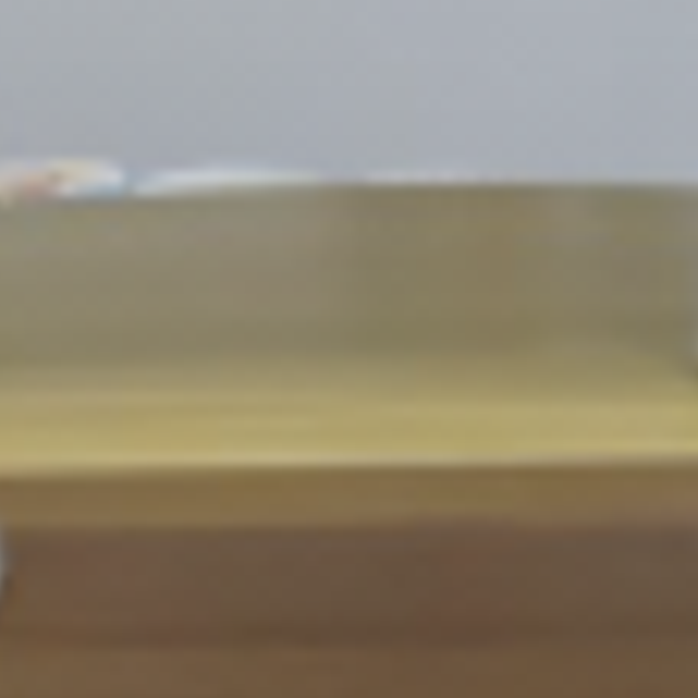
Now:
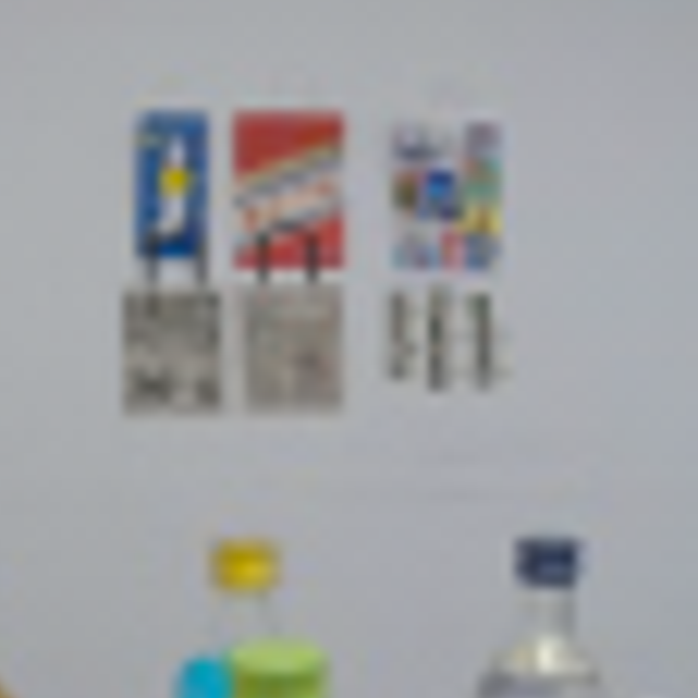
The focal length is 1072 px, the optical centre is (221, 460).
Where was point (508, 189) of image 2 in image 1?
out of view
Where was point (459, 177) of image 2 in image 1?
out of view
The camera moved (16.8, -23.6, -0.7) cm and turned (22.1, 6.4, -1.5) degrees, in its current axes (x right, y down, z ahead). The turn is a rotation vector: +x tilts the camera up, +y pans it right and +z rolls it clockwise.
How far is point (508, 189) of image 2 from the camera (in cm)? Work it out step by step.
Match in image 1: out of view, so can't triangulate
Depth by eye ≈ 195.9 cm
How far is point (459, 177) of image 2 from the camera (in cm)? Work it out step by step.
Match in image 1: out of view, so can't triangulate
Depth by eye ≈ 195.6 cm
